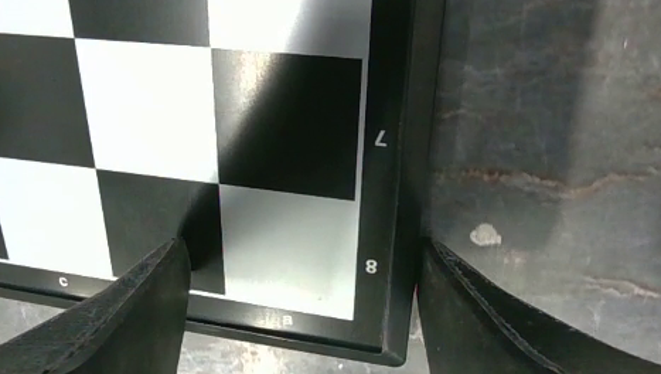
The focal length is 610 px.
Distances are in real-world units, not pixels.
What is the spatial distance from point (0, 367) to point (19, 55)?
0.086 m

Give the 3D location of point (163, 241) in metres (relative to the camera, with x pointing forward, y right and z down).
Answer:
(0.152, -0.042, 0.014)

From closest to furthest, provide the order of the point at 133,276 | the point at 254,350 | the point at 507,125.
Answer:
the point at 133,276, the point at 507,125, the point at 254,350

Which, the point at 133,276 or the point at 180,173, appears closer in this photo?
the point at 133,276

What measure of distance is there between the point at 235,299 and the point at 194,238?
0.063 ft

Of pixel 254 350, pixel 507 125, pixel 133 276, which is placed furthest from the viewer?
pixel 254 350

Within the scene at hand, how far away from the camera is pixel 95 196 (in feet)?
0.491

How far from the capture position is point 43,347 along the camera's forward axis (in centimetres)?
8.4

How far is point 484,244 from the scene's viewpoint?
0.151m

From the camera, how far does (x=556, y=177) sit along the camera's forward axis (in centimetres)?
14.0

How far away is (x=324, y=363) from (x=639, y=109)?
107mm

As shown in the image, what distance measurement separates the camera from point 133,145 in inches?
5.56

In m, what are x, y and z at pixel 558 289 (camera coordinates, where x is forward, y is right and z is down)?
(0.153, 0.056, 0.025)

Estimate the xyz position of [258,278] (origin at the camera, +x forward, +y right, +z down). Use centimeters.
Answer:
(15.1, -1.8, 2.3)

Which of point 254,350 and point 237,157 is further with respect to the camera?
point 254,350

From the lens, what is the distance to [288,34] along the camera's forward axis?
0.123 metres

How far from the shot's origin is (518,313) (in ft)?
0.322

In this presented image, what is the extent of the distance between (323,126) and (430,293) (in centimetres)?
4.2

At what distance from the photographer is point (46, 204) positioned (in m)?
0.154

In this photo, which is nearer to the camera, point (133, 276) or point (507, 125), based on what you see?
point (133, 276)

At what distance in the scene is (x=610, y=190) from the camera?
5.47 inches

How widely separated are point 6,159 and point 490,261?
0.406 feet
